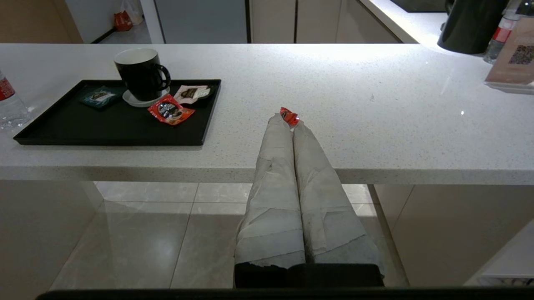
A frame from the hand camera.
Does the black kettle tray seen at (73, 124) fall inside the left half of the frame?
Yes.

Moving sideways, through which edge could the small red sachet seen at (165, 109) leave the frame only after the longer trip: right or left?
Right.

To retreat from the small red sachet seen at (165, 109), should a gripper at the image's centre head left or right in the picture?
Right.

